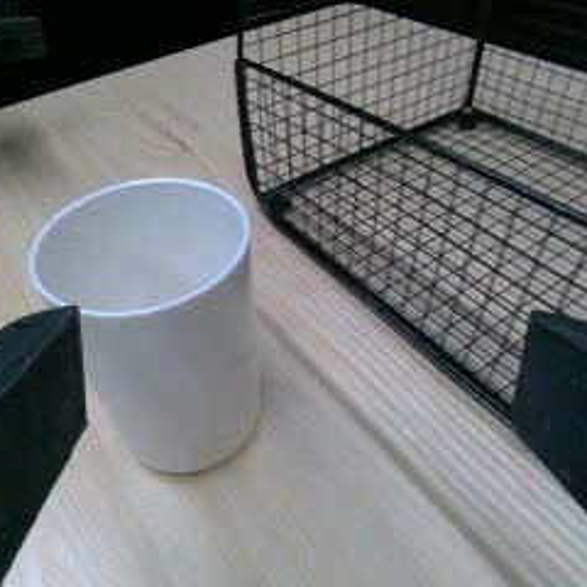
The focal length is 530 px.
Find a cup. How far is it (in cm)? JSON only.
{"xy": [140, 253], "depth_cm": 22.0}
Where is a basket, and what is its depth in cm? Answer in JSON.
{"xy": [505, 150], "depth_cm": 37.9}
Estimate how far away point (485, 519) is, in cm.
20.0
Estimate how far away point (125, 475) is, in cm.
22.4
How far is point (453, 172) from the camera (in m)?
0.363
